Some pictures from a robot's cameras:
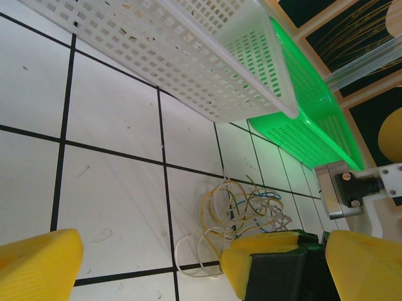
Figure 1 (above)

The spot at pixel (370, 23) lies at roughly 63.3 cm from the camera.
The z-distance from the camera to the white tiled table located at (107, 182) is 20.4 cm.
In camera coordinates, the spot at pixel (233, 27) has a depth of 43.8 cm.
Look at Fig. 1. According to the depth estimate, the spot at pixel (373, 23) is 63.4 cm from the camera.
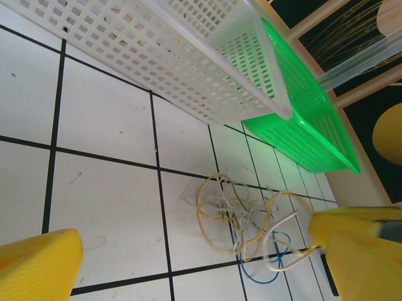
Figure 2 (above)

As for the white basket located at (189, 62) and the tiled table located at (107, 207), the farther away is the white basket.
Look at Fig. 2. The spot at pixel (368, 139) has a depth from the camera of 70.8 cm.
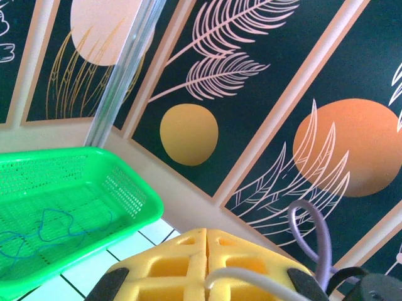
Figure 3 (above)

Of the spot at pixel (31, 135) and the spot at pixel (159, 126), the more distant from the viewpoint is the spot at pixel (159, 126).
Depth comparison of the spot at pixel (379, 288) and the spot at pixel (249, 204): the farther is the spot at pixel (249, 204).
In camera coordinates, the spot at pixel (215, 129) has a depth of 67.0 cm.
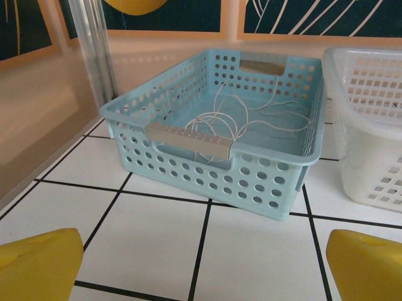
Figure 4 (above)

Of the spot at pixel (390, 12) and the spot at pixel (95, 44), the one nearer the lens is the spot at pixel (390, 12).
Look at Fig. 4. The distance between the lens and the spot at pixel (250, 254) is 20.8 cm.
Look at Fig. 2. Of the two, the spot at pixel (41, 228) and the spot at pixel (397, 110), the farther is the spot at pixel (397, 110).
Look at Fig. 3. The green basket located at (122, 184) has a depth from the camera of 63.7 cm.
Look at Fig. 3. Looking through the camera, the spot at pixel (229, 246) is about 7.8 cm away.
